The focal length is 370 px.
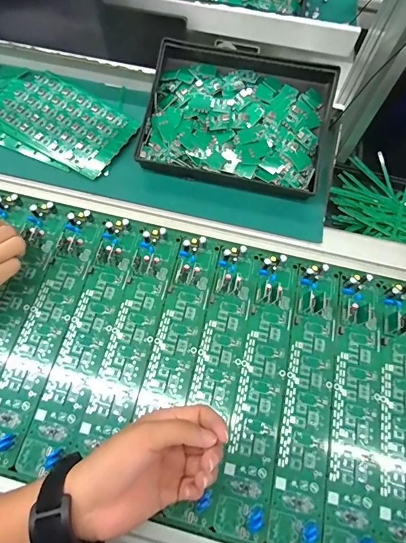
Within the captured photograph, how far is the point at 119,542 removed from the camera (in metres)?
0.326

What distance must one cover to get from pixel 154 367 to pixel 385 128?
3.469 feet

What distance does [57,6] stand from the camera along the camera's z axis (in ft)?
1.844

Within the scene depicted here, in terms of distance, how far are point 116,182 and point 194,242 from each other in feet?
0.428

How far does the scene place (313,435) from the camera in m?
0.376

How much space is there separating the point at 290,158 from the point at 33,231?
1.075ft

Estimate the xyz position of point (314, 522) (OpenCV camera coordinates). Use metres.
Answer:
(0.099, 0.223, 0.348)

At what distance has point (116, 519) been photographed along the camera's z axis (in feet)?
0.888

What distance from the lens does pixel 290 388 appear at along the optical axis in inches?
15.39

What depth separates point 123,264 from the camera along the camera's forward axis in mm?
430

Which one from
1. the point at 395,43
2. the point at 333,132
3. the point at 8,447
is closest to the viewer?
the point at 8,447

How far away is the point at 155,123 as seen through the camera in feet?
1.483

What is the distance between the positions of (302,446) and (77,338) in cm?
25.3

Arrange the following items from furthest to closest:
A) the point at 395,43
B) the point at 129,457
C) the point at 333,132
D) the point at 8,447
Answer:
1. the point at 333,132
2. the point at 395,43
3. the point at 8,447
4. the point at 129,457

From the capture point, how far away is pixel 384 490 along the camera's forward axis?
363 mm

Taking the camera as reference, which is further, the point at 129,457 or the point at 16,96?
the point at 16,96

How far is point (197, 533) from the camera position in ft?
1.123

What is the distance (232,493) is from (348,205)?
0.421 m

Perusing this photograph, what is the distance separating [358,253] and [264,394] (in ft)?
0.653

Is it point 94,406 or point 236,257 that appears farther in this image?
point 236,257

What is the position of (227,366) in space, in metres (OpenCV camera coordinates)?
(0.025, 0.099, 0.396)

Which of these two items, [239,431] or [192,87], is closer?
[239,431]

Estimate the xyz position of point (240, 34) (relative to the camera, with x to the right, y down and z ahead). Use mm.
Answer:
(61, -383, 572)
